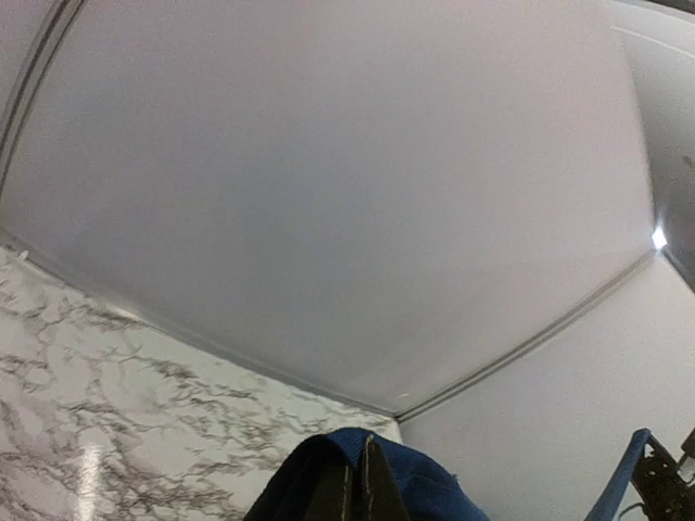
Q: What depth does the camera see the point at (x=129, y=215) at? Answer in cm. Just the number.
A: 48.3
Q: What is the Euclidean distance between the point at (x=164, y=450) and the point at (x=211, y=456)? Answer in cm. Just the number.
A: 9.0
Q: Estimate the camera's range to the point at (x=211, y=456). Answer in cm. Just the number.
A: 54.1
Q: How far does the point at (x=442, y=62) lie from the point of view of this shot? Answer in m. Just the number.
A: 0.425
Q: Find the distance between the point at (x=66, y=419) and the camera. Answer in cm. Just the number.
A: 37.9
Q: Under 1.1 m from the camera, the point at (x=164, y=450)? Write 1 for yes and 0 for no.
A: 1
